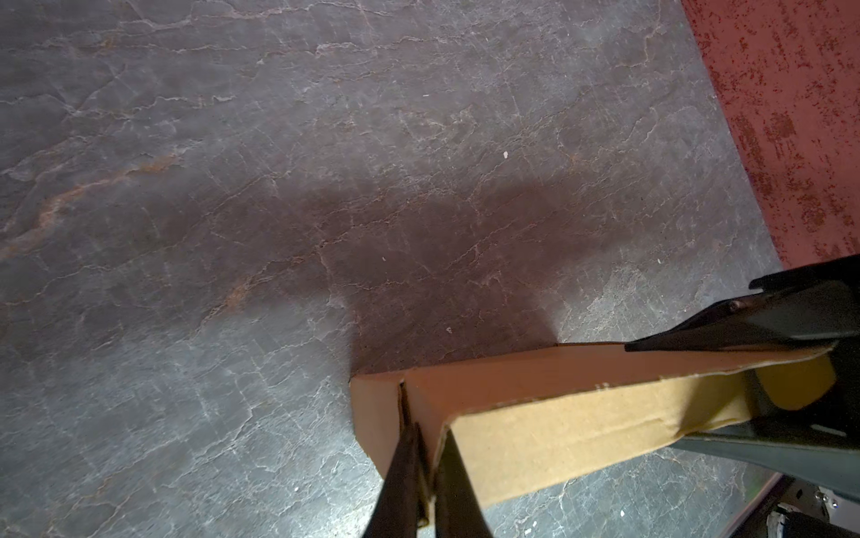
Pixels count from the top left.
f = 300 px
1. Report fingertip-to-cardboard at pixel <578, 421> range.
The cardboard at pixel <578, 421> is 5.8cm away.
